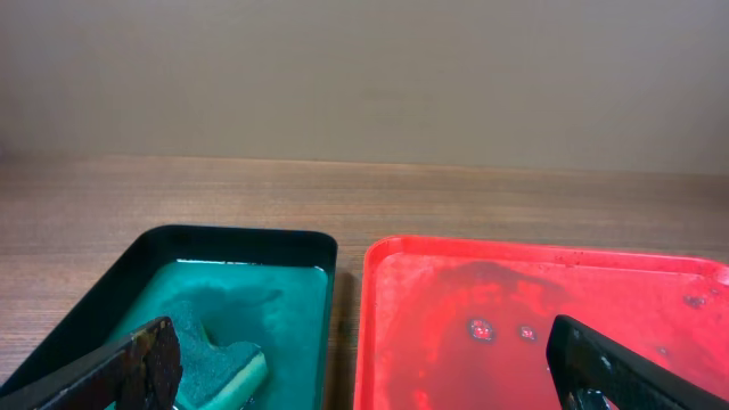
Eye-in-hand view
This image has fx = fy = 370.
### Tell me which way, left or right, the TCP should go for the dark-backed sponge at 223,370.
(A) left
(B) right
A

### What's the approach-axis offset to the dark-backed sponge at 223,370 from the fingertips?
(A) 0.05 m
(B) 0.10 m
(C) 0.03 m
B

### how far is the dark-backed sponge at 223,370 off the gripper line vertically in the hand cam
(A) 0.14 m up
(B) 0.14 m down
B

